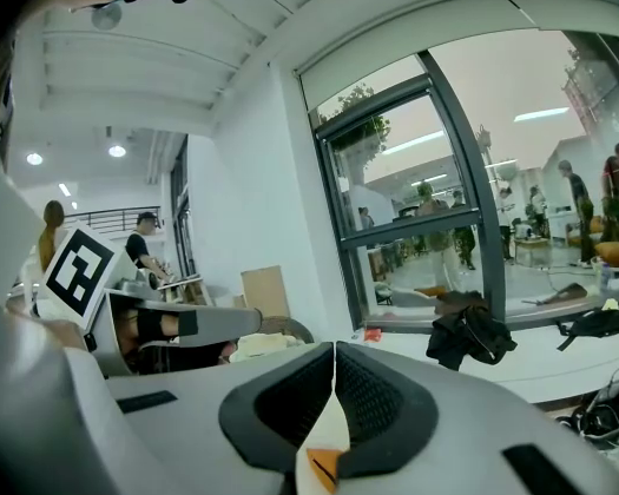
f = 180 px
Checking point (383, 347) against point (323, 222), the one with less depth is point (383, 347).
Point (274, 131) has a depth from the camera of 113.7 cm.
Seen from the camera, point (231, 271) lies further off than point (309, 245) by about 77.3 cm.
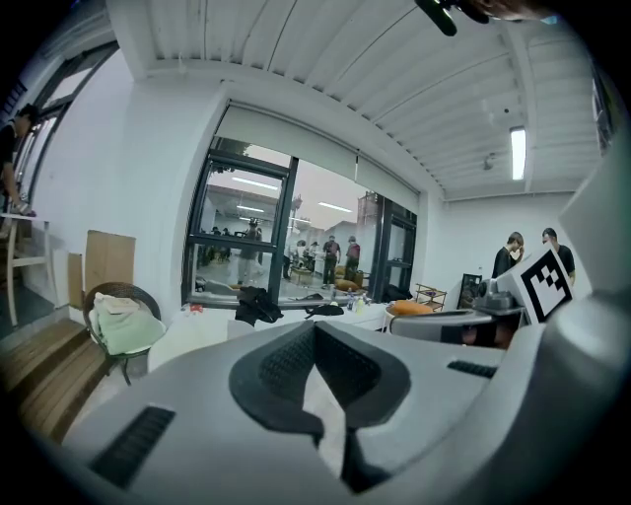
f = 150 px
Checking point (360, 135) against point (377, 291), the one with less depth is point (360, 135).
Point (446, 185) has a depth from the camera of 259.4 cm.
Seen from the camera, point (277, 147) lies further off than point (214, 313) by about 21.0 cm.
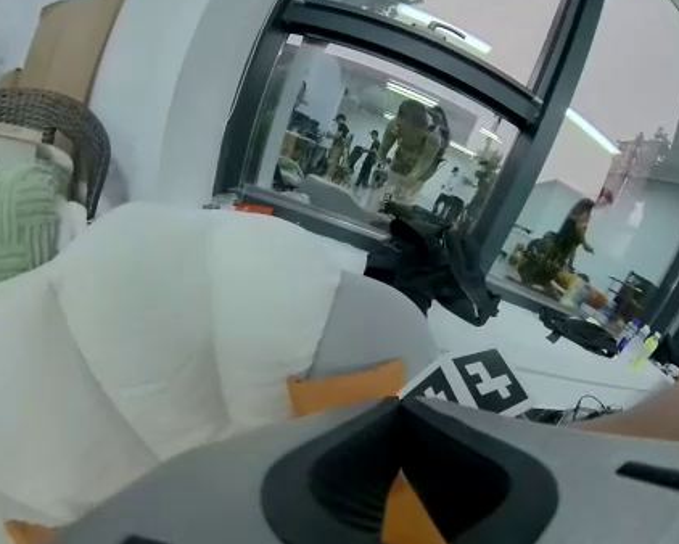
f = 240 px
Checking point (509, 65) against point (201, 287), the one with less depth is point (201, 287).
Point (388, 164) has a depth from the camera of 82.5 cm.
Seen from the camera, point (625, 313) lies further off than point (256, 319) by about 45.3 cm.
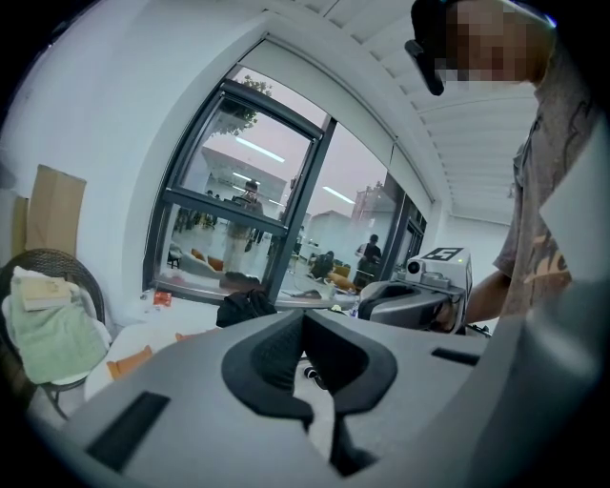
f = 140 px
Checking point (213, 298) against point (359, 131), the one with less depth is point (213, 298).
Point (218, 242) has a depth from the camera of 96.9 cm.
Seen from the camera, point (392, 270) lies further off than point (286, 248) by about 87.4 cm.
